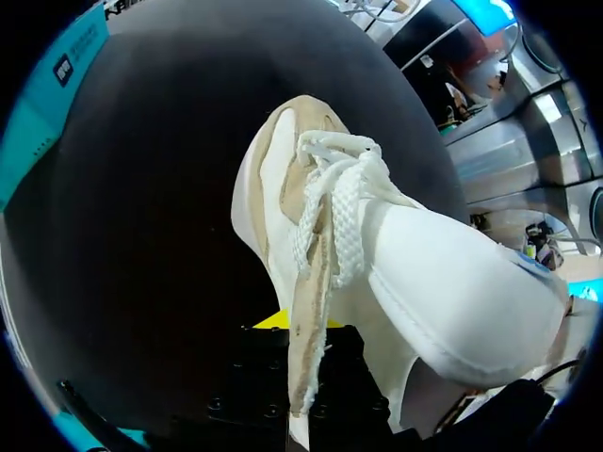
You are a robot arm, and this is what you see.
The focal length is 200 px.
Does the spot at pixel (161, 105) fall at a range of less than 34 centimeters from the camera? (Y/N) Y.
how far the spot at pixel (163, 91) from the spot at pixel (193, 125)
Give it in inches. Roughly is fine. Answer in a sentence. Taking depth into account, the spot at pixel (163, 91) and the spot at pixel (193, 125) are 3 inches apart.
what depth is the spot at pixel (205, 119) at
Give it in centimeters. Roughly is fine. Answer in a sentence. From the viewpoint of this photo, the spot at pixel (205, 119) is 16 centimeters away.
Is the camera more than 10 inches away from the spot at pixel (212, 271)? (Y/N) N.
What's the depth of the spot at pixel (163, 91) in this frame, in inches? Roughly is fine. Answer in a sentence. The z-distance from the camera to the spot at pixel (163, 91) is 6 inches.
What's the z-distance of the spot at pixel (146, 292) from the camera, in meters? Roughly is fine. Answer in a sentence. The camera sees the spot at pixel (146, 292) at a depth of 0.13 meters.
